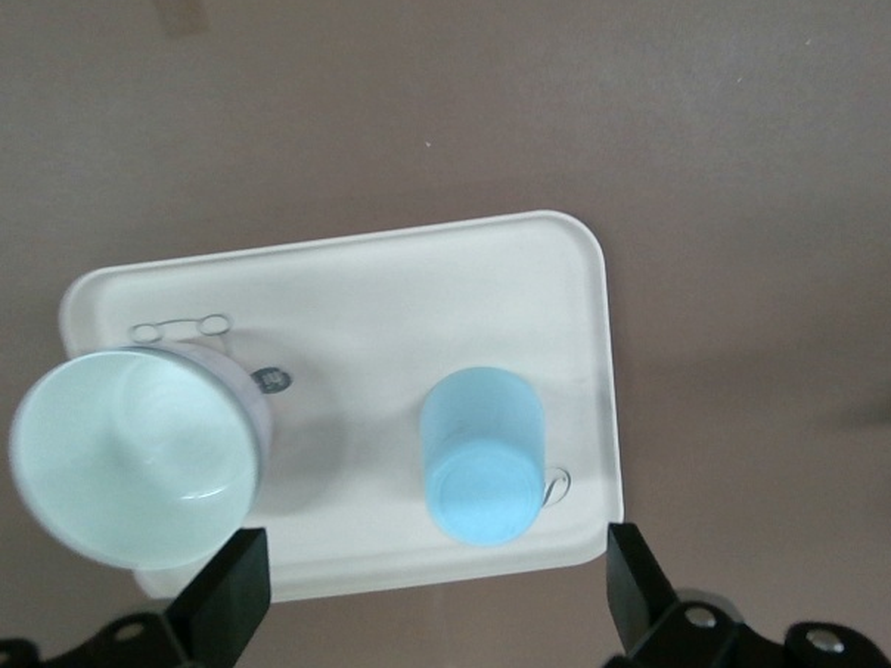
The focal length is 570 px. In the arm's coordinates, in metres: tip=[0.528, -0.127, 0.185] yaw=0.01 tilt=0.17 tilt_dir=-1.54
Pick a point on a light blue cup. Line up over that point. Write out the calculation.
Light blue cup: at (483, 416)
Where the gripper would land: (457, 350)
Gap right in the image ≈ 0.014 m
Gap up in the image ≈ -0.018 m
Image right, in the arm's axes = (cos(yaw), sin(yaw)) = (cos(0.01), sin(0.01)) = (1.000, 0.010)
Image up, in the arm's axes = (-sin(yaw), cos(yaw)) = (-0.010, 1.000)
Move = gap right × image right + gap up × image up = 0.014 × (1.000, 0.010) + (-0.018) × (-0.010, 1.000) = (0.014, -0.018) m
Target = tip + move = (0.528, -0.127) + (0.014, -0.018) = (0.542, -0.145) m
Distance to move = √(0.014² + (-0.018)²) = 0.023 m
Lined up to begin with (within 0.02 m)? 0.023 ≥ 0.02, so no
